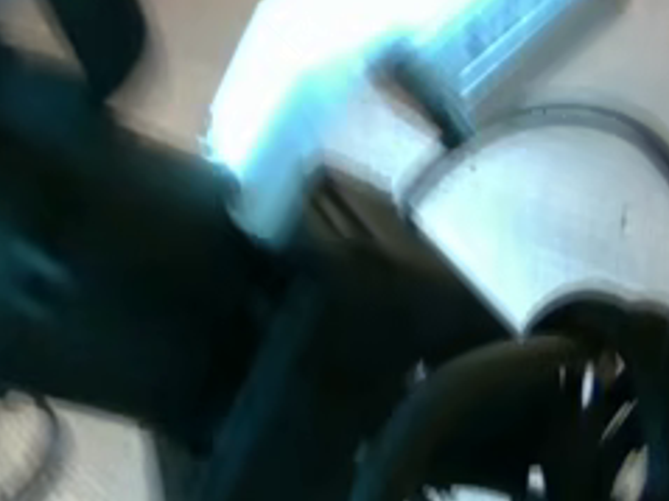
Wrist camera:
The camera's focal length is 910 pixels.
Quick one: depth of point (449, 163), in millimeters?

Around 467 millimeters

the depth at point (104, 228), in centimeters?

Around 15.2 centimeters

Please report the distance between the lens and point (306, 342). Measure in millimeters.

Around 140 millimeters

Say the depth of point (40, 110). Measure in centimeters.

Around 15.5 centimeters

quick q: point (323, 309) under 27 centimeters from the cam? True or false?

True

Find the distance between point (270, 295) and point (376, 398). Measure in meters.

Around 0.027 meters

